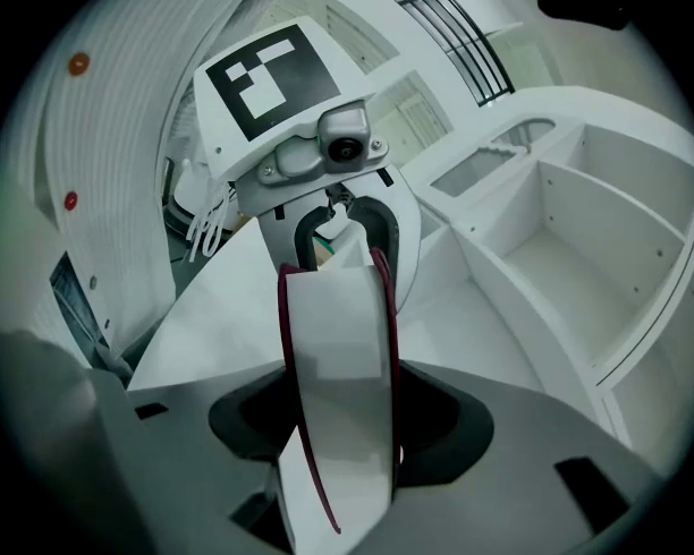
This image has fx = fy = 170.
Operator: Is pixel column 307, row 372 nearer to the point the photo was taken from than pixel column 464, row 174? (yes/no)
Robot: yes
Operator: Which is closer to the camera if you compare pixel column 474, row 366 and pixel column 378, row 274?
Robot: pixel column 378, row 274
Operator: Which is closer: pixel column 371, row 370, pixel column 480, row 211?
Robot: pixel column 371, row 370
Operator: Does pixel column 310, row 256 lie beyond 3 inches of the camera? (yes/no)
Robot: yes
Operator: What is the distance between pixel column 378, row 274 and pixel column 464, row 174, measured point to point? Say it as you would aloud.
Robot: twenty-three inches
